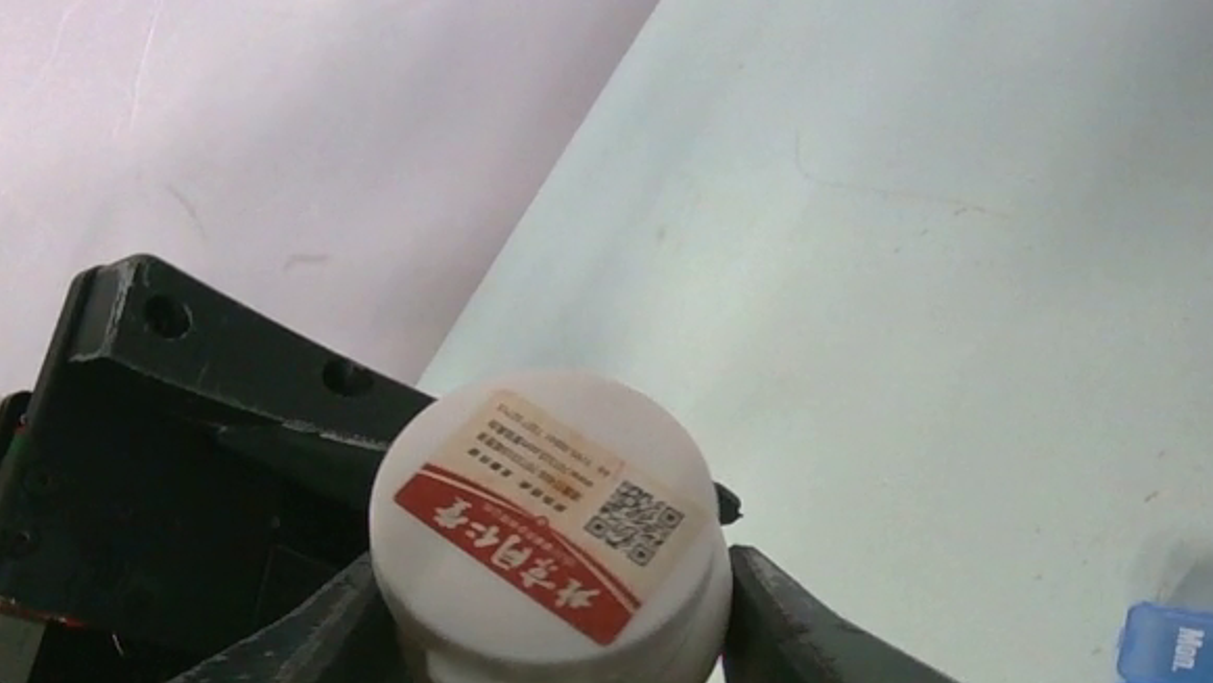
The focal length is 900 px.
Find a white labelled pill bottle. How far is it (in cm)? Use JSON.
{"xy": [541, 512], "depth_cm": 10.2}
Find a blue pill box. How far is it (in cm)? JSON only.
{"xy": [1193, 656], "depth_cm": 29.5}
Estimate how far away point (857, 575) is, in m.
0.42
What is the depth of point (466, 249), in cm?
77.1
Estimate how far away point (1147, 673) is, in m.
0.30
